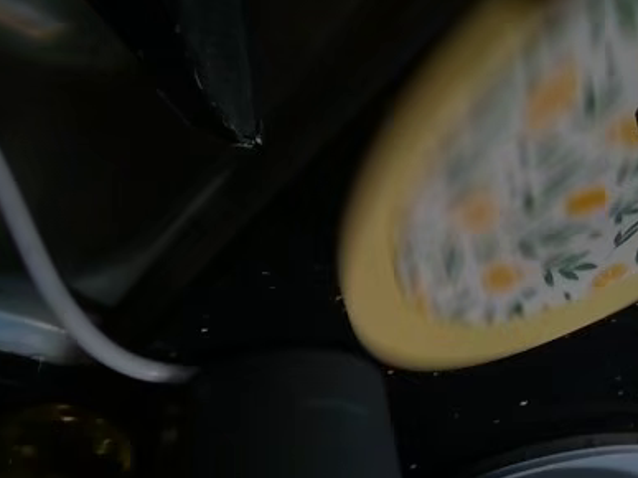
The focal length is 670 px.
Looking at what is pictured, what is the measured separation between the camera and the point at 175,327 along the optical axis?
29.3 cm

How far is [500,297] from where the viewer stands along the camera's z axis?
22.3 cm

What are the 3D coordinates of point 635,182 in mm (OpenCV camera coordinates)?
(90, -16, 180)

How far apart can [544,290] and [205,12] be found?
17.3 centimetres

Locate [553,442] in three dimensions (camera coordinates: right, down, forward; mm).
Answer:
(132, 115, 372)

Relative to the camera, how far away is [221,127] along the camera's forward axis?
0.101 m

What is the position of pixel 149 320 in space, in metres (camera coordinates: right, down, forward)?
(-0.071, 0.034, 0.297)

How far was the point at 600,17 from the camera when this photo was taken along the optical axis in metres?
0.125

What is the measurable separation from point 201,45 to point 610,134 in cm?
11.1

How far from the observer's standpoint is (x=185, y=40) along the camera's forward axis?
0.081 metres

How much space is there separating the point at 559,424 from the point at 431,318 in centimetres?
17.6

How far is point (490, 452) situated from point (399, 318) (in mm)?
181

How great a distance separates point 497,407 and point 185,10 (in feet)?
0.957

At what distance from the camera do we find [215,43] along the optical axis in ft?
0.292

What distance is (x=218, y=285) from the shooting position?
10.59 inches

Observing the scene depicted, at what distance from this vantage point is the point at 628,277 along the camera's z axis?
0.737 feet

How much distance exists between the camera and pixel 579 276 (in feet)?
0.721

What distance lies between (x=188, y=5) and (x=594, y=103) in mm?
100
